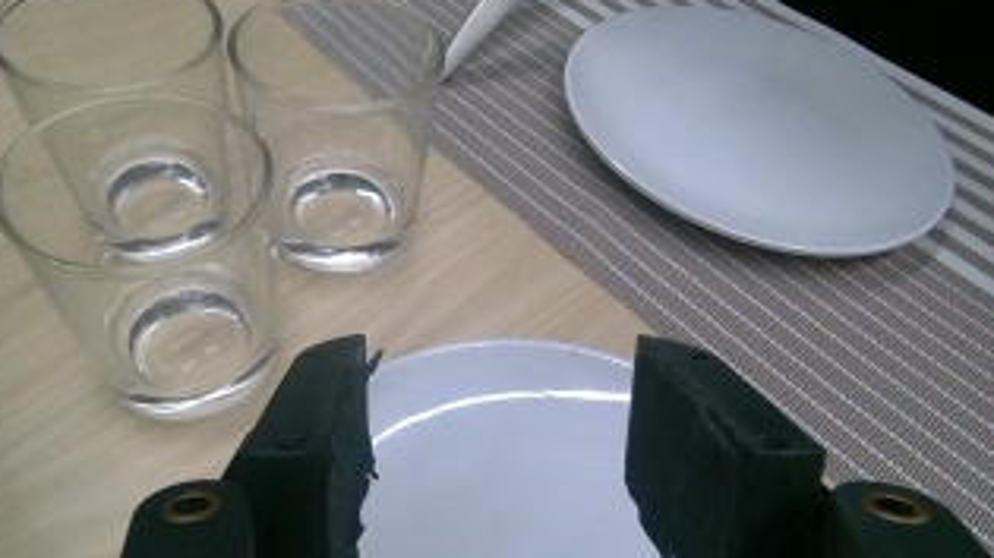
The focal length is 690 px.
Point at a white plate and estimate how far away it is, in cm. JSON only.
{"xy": [749, 124], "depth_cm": 36.9}
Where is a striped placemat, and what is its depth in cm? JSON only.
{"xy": [929, 351], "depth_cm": 29.5}
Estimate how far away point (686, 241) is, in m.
0.319
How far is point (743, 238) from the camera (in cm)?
30.0
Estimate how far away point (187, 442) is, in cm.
23.6
